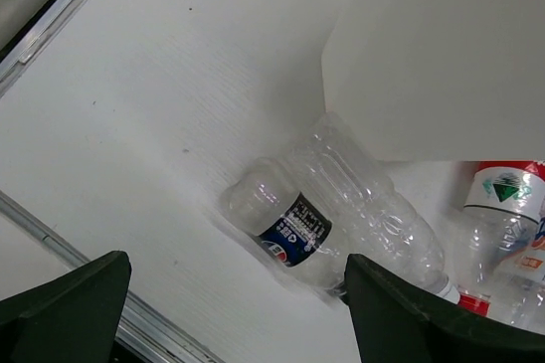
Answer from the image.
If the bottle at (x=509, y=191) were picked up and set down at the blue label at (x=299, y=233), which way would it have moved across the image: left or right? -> Left
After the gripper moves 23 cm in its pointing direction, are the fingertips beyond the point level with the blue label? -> Yes
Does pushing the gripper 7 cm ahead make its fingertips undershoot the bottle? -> Yes
